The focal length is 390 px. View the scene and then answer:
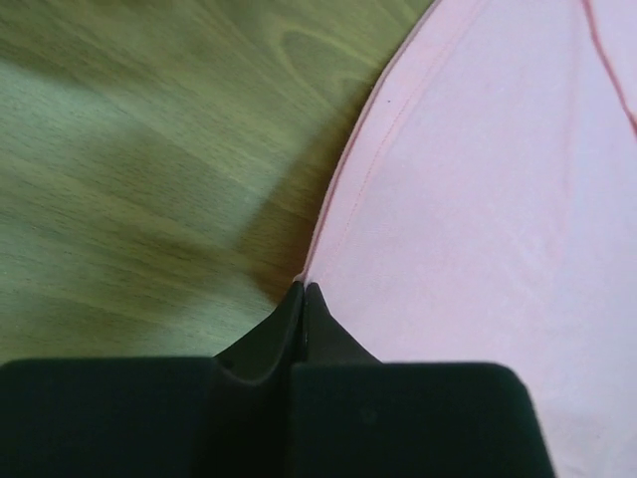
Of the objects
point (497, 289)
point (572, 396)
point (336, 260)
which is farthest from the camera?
point (572, 396)

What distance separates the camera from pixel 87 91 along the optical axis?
0.442 feet

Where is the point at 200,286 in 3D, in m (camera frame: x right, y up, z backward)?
(-0.052, -0.018, -0.166)

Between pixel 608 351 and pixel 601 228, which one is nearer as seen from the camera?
pixel 601 228

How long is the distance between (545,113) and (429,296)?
14.3cm

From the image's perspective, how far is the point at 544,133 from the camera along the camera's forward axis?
0.254 metres

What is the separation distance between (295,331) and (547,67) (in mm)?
248

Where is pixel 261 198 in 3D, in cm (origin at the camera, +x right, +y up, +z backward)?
(-2.7, 2.0, -17.2)

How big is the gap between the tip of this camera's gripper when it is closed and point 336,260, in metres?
0.051

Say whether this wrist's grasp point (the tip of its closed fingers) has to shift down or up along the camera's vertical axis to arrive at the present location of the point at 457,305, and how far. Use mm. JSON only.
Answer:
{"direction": "down", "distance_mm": 22}

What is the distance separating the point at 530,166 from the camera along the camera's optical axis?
25.3 centimetres

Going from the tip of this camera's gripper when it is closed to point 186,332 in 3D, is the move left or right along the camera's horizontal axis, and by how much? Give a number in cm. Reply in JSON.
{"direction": "left", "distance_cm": 5.2}

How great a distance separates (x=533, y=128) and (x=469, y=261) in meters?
0.095

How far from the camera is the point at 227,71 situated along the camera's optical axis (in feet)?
0.510

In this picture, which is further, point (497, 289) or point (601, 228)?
point (601, 228)

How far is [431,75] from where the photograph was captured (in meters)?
0.202

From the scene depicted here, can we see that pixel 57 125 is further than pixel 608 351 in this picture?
No

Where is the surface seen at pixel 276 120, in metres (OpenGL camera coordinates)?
(-0.020, 0.054, -0.168)

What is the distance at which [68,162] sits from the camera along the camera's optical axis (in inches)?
5.35

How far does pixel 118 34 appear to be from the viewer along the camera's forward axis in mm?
136

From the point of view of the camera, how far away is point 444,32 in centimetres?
20.0

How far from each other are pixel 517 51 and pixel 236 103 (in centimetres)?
17.5

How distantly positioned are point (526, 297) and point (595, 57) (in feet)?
0.569

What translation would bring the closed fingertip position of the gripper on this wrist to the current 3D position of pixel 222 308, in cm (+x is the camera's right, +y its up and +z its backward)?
(-3.8, -1.2, -2.3)

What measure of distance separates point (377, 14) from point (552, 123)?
0.150 metres

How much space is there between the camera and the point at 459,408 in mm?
32

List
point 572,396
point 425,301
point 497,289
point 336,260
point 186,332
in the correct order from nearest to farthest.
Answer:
point 186,332 → point 336,260 → point 425,301 → point 497,289 → point 572,396
